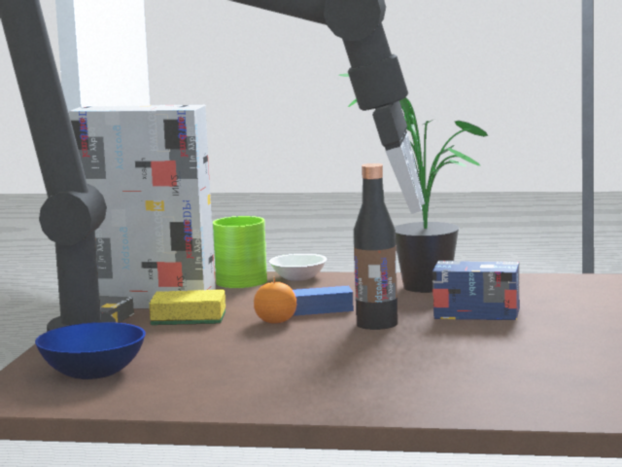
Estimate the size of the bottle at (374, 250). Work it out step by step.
Physical size ≈ 23.4 cm
Edges: (372, 163), (377, 329)
Apparent size = sqrt((377 - 372)^2 + (329 - 163)^2) = 166 px
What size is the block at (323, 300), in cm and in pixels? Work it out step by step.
Physical size ≈ 8.2 cm
Edges: (296, 302), (352, 298)
Apparent size = sqrt((352 - 296)^2 + (302 - 298)^2) = 56 px
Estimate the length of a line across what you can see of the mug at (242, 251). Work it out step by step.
Physical size ≈ 8.2 cm
Edges: (214, 253), (265, 250)
Apparent size = sqrt((265 - 214)^2 + (253 - 250)^2) = 51 px
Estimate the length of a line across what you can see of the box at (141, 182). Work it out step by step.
Physical size ≈ 30.7 cm
Edges: (137, 106), (148, 307)
Apparent size = sqrt((148 - 137)^2 + (307 - 106)^2) = 201 px
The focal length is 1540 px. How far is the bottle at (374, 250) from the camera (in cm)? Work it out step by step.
Depth = focal length * physical size / apparent size = 1540 * 23.4 / 166 = 217.1 cm
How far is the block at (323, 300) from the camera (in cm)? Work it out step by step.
Depth = focal length * physical size / apparent size = 1540 * 8.2 / 56 = 225.5 cm
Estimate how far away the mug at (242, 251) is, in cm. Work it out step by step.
Depth = focal length * physical size / apparent size = 1540 * 8.2 / 51 = 247.6 cm
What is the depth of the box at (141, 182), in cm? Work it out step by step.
Depth = focal length * physical size / apparent size = 1540 * 30.7 / 201 = 235.2 cm
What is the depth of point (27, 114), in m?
2.081
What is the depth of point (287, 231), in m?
6.163
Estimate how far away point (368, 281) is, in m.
2.164
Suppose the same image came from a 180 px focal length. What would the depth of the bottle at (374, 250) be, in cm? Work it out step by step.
Depth = focal length * physical size / apparent size = 180 * 23.4 / 166 = 25.4 cm
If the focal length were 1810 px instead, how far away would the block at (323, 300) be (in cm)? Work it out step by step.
Depth = focal length * physical size / apparent size = 1810 * 8.2 / 56 = 265.0 cm
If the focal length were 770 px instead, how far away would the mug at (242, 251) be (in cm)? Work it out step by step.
Depth = focal length * physical size / apparent size = 770 * 8.2 / 51 = 123.8 cm
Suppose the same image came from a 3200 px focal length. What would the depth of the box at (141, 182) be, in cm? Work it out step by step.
Depth = focal length * physical size / apparent size = 3200 * 30.7 / 201 = 488.8 cm
